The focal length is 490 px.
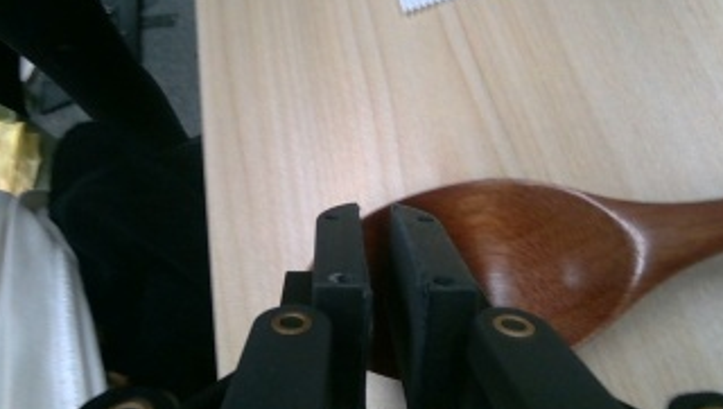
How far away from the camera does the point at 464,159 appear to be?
0.13m

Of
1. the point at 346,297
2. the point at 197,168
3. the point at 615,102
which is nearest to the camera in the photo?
the point at 346,297

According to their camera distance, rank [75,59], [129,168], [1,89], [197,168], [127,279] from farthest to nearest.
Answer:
1. [1,89]
2. [75,59]
3. [197,168]
4. [129,168]
5. [127,279]

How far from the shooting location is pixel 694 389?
9.8 cm

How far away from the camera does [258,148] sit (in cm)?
14.5

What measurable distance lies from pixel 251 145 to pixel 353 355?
90mm

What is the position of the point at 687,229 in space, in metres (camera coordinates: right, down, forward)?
(0.056, 0.004, 0.089)

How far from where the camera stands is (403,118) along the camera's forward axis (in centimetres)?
13.5

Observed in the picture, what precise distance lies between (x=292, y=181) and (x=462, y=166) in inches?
1.82

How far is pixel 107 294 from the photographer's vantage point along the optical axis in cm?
21.5

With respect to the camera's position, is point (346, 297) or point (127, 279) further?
point (127, 279)

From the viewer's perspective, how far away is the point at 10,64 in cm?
97.1

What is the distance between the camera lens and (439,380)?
0.07 metres

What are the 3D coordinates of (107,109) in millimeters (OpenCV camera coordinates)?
(-192, -72, 358)

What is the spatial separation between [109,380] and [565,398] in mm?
187

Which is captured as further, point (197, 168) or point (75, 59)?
point (75, 59)

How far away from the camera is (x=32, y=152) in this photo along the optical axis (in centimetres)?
95.3

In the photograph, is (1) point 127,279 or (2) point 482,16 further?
(1) point 127,279

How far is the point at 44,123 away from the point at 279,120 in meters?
1.25

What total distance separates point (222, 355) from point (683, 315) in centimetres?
10.5

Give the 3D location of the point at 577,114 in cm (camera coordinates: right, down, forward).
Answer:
(5.2, -2.2, 12.2)

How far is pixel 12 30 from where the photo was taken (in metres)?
0.29

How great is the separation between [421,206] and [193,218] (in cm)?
17.3
